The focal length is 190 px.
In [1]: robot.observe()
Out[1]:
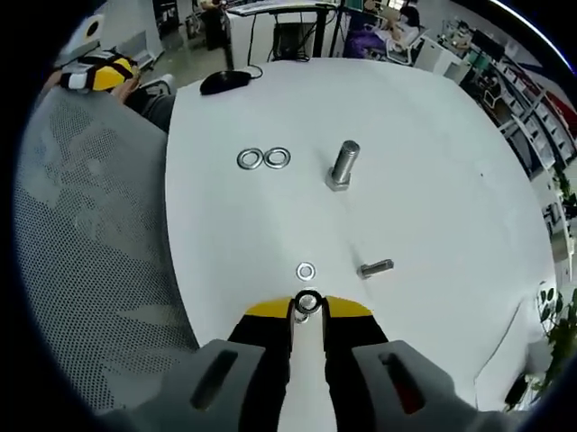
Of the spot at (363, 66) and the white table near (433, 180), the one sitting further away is the spot at (363, 66).
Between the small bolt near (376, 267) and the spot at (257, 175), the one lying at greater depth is the spot at (257, 175).
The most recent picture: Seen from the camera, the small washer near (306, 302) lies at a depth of 12.7 centimetres.
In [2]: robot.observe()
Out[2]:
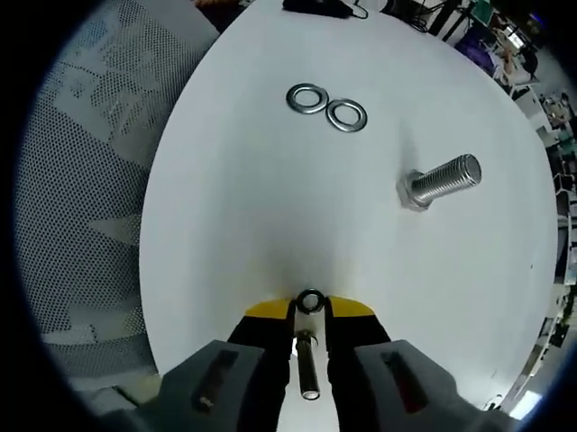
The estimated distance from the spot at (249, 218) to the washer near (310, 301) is 7.2 centimetres.
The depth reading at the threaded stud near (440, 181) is 9.3 centimetres.
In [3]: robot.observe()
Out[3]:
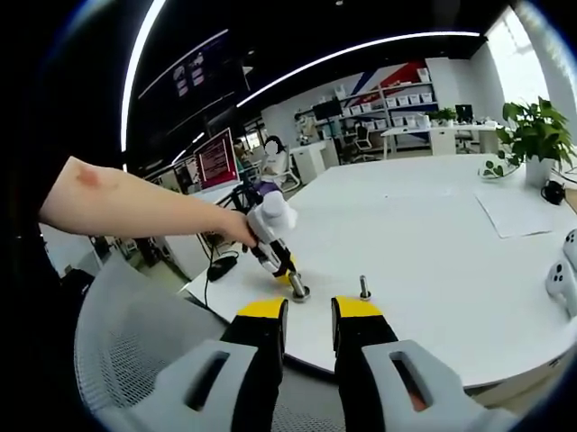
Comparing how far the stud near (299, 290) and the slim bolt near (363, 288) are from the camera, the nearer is the slim bolt.
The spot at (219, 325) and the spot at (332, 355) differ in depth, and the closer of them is the spot at (332, 355).
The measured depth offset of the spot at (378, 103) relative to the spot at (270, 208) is 391.2 centimetres.
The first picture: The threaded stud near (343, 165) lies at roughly 19.5 centimetres from the camera.
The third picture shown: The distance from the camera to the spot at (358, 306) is 9.2 centimetres.
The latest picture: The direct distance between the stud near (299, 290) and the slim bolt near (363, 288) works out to 12.1 centimetres.
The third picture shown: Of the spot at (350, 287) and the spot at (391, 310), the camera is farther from the spot at (350, 287).
